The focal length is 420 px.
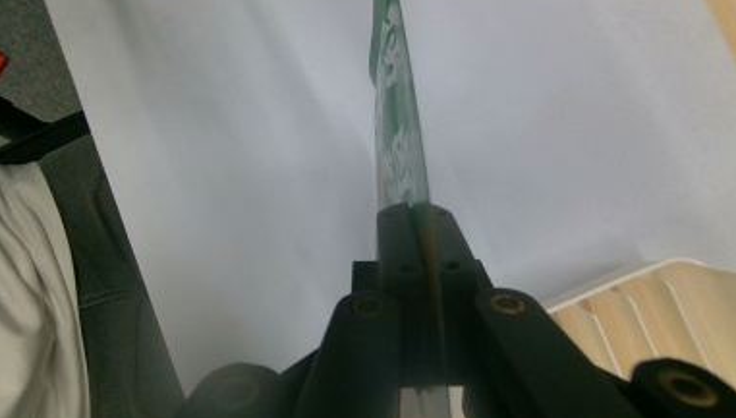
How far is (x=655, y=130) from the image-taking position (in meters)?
0.317

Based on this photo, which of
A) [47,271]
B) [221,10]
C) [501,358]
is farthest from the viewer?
[47,271]

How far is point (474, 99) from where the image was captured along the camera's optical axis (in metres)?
0.329

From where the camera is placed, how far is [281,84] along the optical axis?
34.2 cm

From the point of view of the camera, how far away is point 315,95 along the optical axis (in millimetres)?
339

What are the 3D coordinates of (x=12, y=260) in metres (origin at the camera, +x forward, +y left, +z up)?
(0.414, 0.349, -0.050)

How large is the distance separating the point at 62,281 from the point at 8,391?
104mm

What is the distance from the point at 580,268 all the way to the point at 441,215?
250 millimetres

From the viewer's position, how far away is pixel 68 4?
0.362 meters

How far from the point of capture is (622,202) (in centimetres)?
31.6

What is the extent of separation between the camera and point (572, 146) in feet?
1.054

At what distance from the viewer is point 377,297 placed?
0.251 ft

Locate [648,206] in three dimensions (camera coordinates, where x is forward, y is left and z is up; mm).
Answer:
(315, -213, 2)

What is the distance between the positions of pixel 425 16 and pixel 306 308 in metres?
0.251

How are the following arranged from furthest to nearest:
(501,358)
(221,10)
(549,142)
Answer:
(221,10) → (549,142) → (501,358)

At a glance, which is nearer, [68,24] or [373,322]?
[373,322]

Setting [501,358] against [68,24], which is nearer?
[501,358]

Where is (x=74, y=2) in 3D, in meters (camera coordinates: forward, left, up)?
(0.361, 0.251, 0.176)

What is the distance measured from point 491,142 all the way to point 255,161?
18.7cm

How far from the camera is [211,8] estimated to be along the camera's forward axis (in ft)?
1.150

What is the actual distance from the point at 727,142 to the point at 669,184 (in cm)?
5.3

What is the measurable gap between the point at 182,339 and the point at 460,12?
0.343 meters
